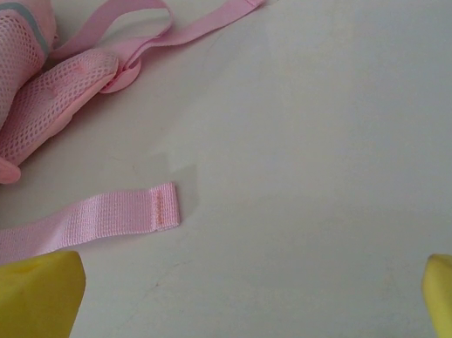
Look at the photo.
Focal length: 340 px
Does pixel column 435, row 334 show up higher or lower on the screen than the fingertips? Lower.
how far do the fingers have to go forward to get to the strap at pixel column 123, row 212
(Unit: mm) Approximately 76mm.
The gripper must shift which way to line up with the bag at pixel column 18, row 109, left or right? Left.
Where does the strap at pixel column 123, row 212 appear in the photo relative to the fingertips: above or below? Above.
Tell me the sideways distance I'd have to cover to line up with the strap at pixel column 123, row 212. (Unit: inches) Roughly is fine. 3in left.
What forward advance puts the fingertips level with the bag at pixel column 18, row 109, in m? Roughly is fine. Approximately 0.14m.
